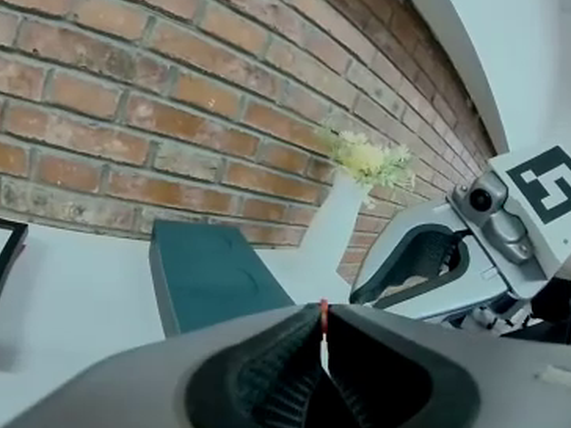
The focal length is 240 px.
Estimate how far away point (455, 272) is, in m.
0.148
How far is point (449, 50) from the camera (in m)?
0.586
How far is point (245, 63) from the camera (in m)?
0.367
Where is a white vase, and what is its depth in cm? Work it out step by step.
Pixel: (327, 239)
Edges: (314, 266), (354, 178)
Size in the image = sqrt((354 - 314)^2 + (266 - 178)^2) = 97 px
Real size: about 19.6 cm
Depth = focal length * real size / size in the image = 240 * 19.6 / 97 = 48.5 cm
